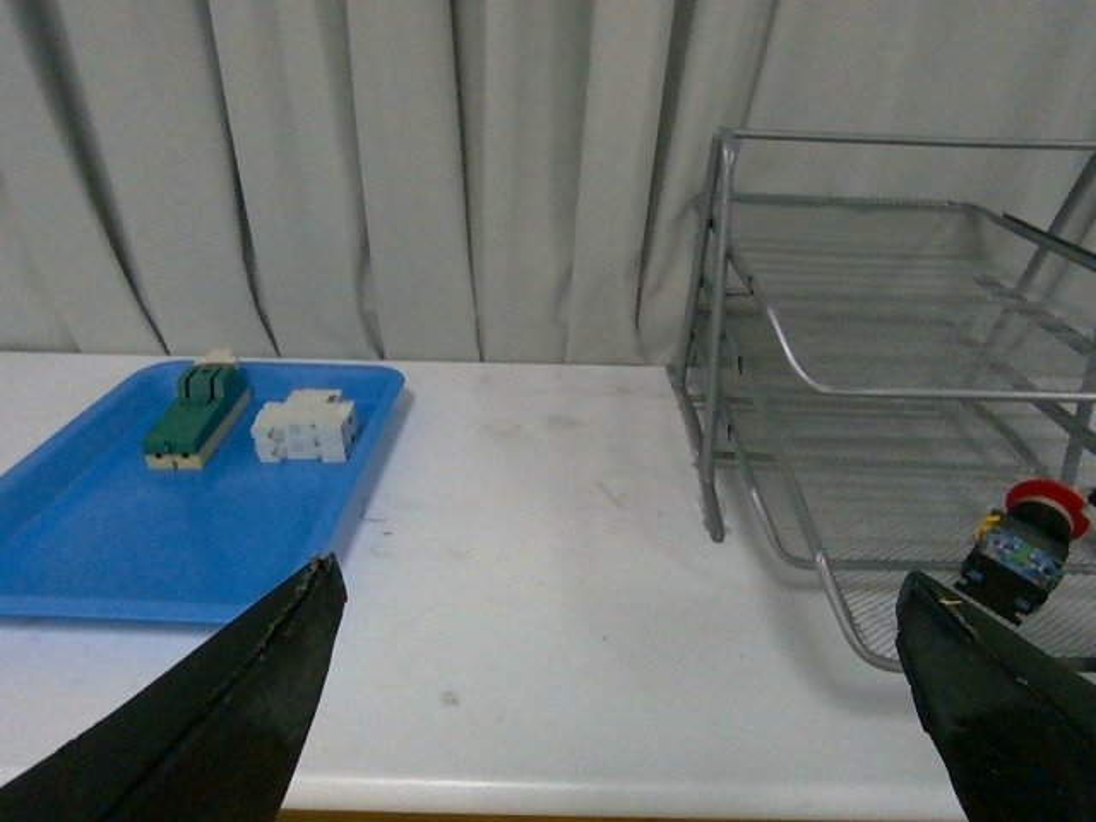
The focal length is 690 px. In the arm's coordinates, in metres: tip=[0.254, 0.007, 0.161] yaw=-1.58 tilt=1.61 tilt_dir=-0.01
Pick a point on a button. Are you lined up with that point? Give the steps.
Button: at (1024, 552)
Spot straight below the gripper: below the image
Gap right in the image ≈ 0.216 m
Gap up in the image ≈ 0.170 m
Image right, in the arm's axes = (cos(yaw), sin(yaw)) = (cos(-1.58), sin(-1.58)) = (-0.009, -1.000)
Image up, in the arm's axes = (-sin(yaw), cos(yaw)) = (1.000, -0.009)
Move = gap right × image right + gap up × image up = 0.216 × (-0.009, -1.000) + 0.170 × (1.000, -0.009) = (0.168, -0.218) m
New position = tip + move = (0.254, 0.007) + (0.168, -0.218) = (0.422, -0.211) m
Distance to move = √(0.168² + (-0.218)²) = 0.275 m
Lined up (within 0.02 m)? 0.275 ≥ 0.02, so no
